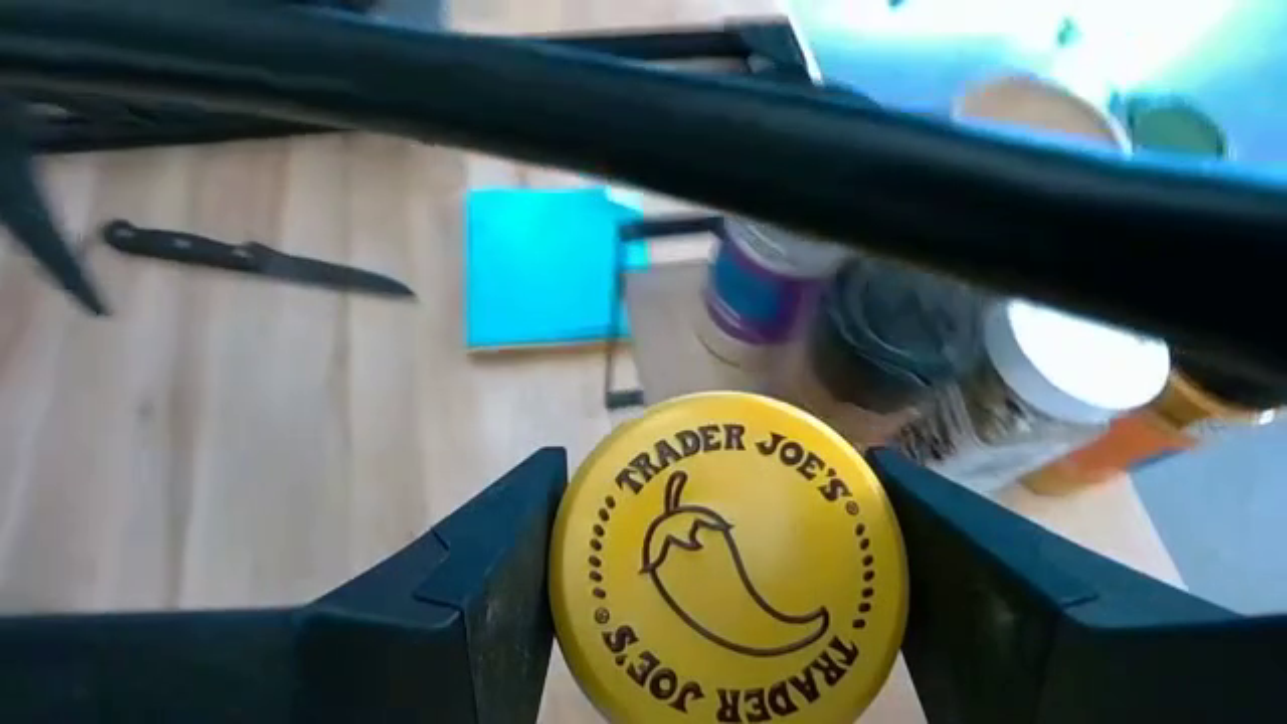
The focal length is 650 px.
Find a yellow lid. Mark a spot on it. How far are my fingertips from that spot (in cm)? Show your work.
Where the fingertips would meet: pixel (718, 477), depth: about 10.9 cm
Yellow lid: pixel (730, 564), depth: about 8.3 cm
Ahead = object depth - fingertip depth = 8.3 - 10.9 = -2.6 cm
Right of the fingertips: about -0.1 cm
Down from the fingertips: about 0.7 cm
Distance = sqrt(ahead^2 + right^2 + down^2) = sqrt((-2.6)^2 + (-0.1)^2 + 0.7^2) = 2.7 cm
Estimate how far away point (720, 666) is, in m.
0.08
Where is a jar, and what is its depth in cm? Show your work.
Position in the image: (887, 344)
Opposite edges: (818, 308), (941, 383)
Size in the image = sqrt((941 - 818)^2 + (383 - 308)^2) = 144 px
Real size: about 3.8 cm
Depth = focal length * real size / size in the image = 650 * 3.8 / 144 = 17.2 cm
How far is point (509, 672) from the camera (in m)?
0.07
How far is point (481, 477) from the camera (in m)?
0.40
